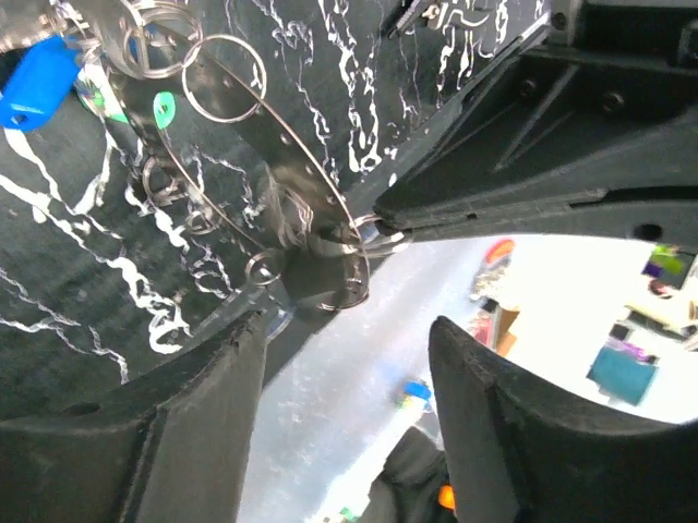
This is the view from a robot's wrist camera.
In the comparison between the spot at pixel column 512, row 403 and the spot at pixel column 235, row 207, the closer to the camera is the spot at pixel column 512, row 403.
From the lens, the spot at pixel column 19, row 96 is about 0.189 m away.
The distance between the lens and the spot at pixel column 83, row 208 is 0.234 m.
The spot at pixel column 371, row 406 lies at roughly 0.675 m from the camera.
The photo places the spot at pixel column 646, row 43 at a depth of 0.150 m.
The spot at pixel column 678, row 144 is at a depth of 0.121 m.
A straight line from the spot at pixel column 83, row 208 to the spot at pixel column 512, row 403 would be 0.229 m long.
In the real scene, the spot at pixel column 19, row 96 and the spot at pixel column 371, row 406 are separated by 0.583 m, point to point.
